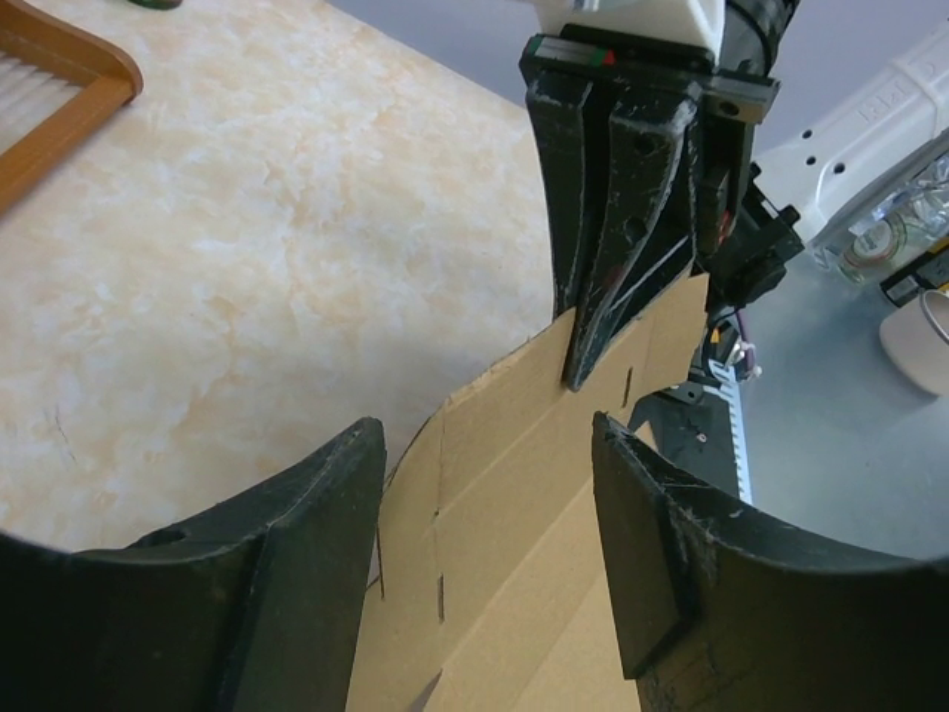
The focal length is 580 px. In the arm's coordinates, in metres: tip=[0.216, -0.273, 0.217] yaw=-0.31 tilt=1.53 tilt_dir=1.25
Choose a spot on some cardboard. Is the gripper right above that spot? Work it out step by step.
Cardboard: at (501, 548)
Where the gripper would land: (436, 494)
Error right in the image ≈ 0.056 m
Error up in the image ≈ 0.019 m, ignoring height (the point only appears below the landing spot because of the viewpoint)
Image right, in the arm's axes = (cos(yaw), sin(yaw)) = (cos(-0.31), sin(-0.31)) = (0.952, -0.305)
Image up, in the arm's axes = (-sin(yaw), cos(yaw)) = (0.305, 0.952)
Move = error right · image right + error up · image up = 0.056 · (0.952, -0.305) + 0.019 · (0.305, 0.952) = (0.059, 0.001) m
Target = tip + move = (0.216, -0.273) + (0.059, 0.001) = (0.275, -0.272) m
Distance to move = √(0.059² + 0.001²) = 0.059 m
Lined up (within 0.02 m)? 0.059 ≥ 0.02, so no
